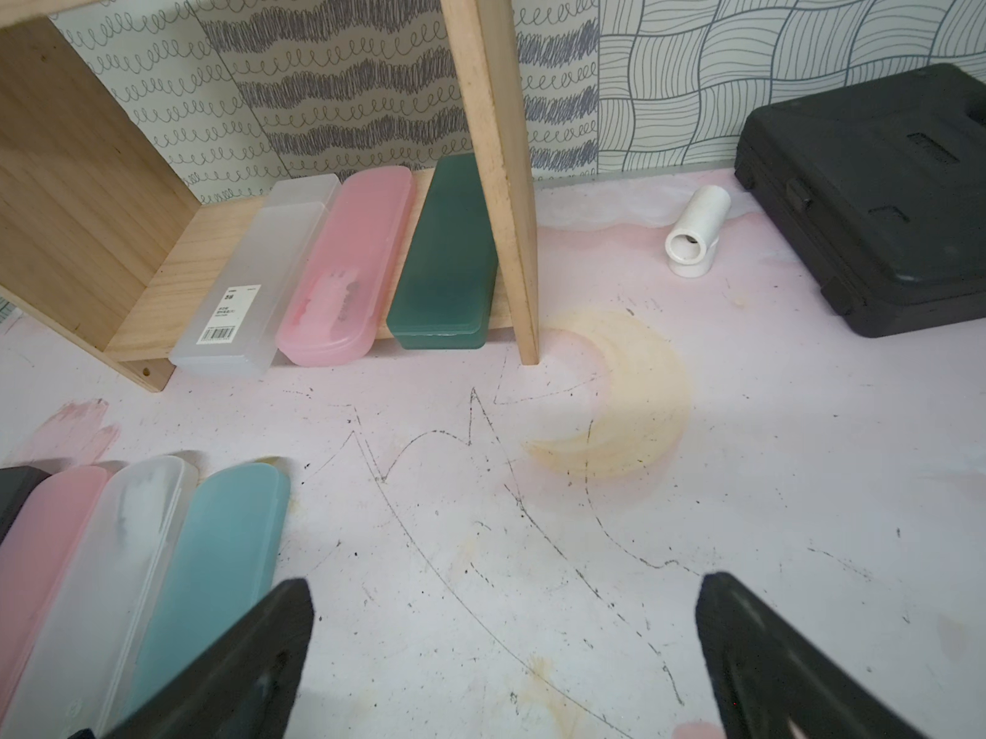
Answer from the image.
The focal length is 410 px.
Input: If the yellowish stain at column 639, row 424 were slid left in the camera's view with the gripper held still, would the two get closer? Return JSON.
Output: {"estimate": "yes"}
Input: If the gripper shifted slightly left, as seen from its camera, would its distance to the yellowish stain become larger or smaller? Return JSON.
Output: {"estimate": "larger"}
